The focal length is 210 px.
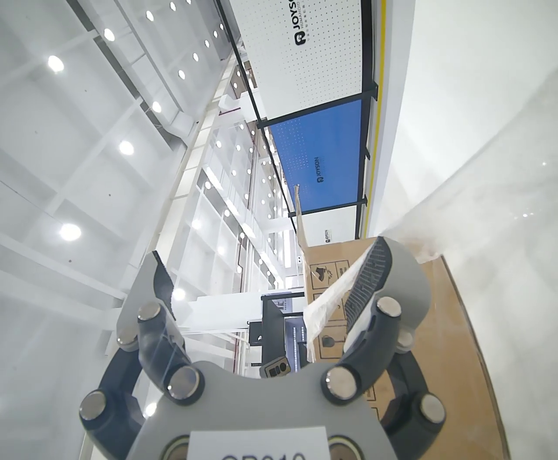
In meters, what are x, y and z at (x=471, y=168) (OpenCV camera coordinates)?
(0.157, -0.042, 0.160)

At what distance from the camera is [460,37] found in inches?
5.37

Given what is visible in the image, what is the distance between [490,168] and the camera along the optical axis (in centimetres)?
14.0

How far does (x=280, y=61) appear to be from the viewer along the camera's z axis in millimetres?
1847

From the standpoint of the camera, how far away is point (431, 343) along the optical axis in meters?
0.194

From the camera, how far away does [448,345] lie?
7.42 inches

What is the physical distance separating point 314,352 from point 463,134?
245mm

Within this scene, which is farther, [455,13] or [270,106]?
[270,106]

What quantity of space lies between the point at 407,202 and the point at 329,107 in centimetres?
219.5

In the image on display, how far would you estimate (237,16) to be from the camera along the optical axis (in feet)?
5.201

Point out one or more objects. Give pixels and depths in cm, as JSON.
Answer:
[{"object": "box", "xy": [440, 330], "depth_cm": 19.7}]

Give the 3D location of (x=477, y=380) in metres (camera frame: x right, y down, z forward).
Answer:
(0.180, 0.141, 0.166)

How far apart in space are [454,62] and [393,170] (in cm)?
20.1

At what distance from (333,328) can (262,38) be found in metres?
2.223

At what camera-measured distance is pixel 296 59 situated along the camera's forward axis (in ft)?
6.012

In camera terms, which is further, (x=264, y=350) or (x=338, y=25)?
(x=338, y=25)

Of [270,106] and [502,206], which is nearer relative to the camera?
[502,206]

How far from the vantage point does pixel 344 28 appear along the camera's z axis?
164.3cm
